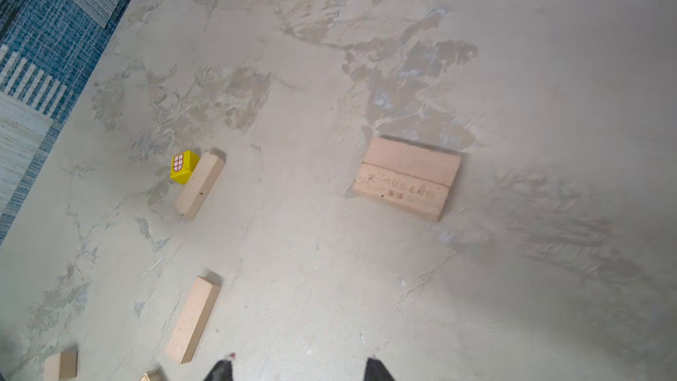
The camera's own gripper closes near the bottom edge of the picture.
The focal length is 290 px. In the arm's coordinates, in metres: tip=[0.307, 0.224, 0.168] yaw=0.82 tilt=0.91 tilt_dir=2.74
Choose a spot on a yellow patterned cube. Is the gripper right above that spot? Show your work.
Yellow patterned cube: pixel (185, 161)
Where the gripper would land: (373, 353)
Gap right in the picture ≈ -0.199 m
Gap up in the picture ≈ 0.194 m
Picture right, in the arm's axes = (cos(yaw), sin(yaw)) = (cos(0.82), sin(0.82)) = (0.682, 0.731)
Picture up, in the arm's axes = (-sin(yaw), cos(yaw)) = (-0.731, 0.682)
Move = gap right · picture right + gap up · picture up = -0.199 · (0.682, 0.731) + 0.194 · (-0.731, 0.682) = (-0.278, -0.013) m
Goal = tip + move = (0.307, 0.224) + (-0.278, -0.013) = (0.029, 0.211) m
Length of the move = √((-0.278)² + (-0.013)²) = 0.278 m
Lined up (within 0.02 m)? 0.278 ≥ 0.02, so no
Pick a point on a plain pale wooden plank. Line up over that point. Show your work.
Plain pale wooden plank: pixel (205, 291)
Where the gripper would land: (373, 353)
Gap right in the picture ≈ -0.158 m
Gap up in the picture ≈ 0.051 m
Picture right, in the arm's axes = (cos(yaw), sin(yaw)) = (cos(0.82), sin(0.82)) = (0.682, 0.731)
Picture up, in the arm's axes = (-sin(yaw), cos(yaw)) = (-0.731, 0.682)
Move = gap right · picture right + gap up · picture up = -0.158 · (0.682, 0.731) + 0.051 · (-0.731, 0.682) = (-0.145, -0.081) m
Goal = tip + move = (0.307, 0.224) + (-0.145, -0.081) = (0.162, 0.143) m
Length of the move = √((-0.145)² + (-0.081)²) = 0.166 m
Lined up before moving (within 0.02 m)? 0.166 ≥ 0.02, so no
